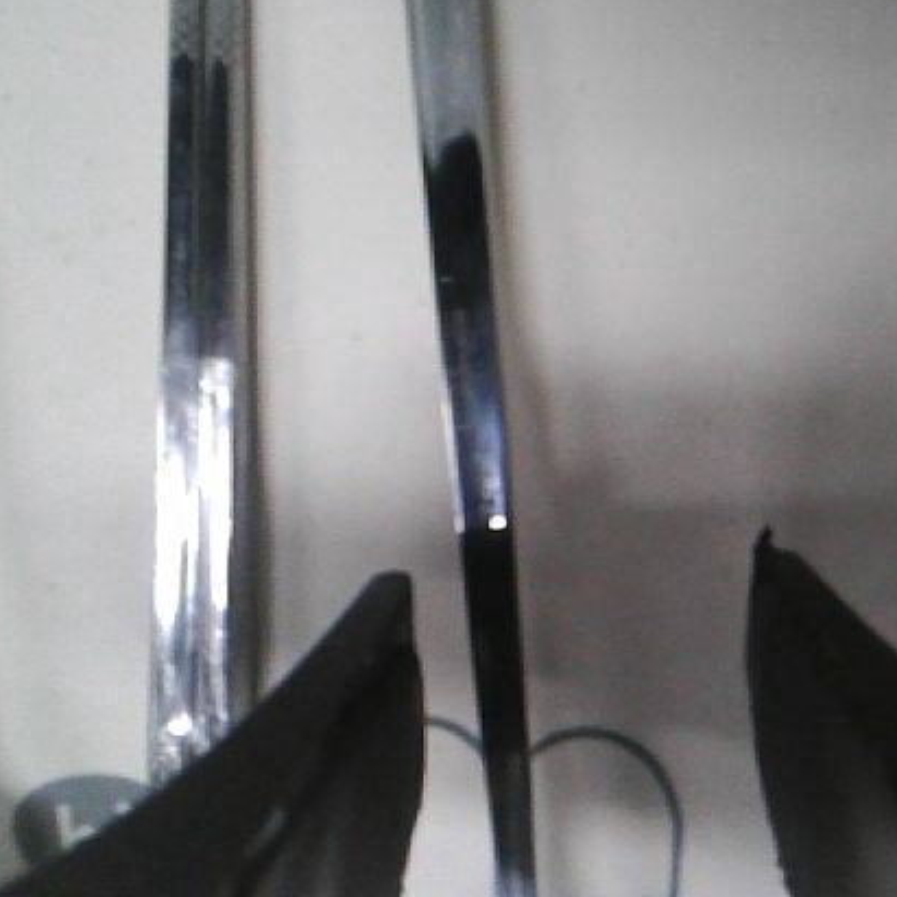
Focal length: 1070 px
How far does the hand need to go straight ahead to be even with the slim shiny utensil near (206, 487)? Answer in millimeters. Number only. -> 24
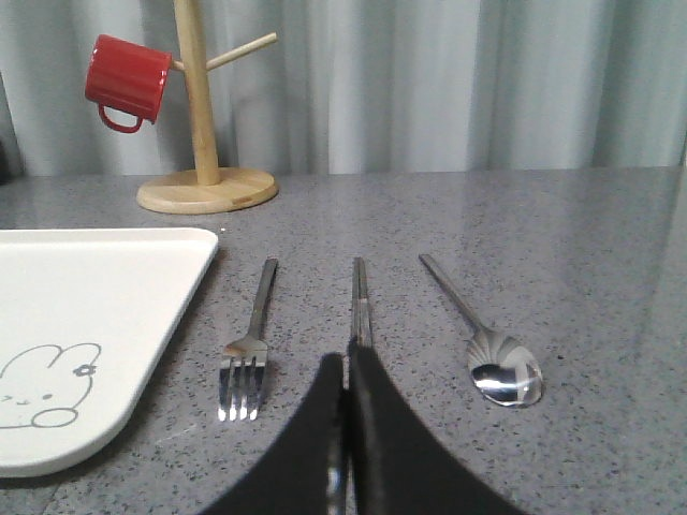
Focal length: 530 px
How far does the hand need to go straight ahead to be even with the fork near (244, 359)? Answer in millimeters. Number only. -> 133
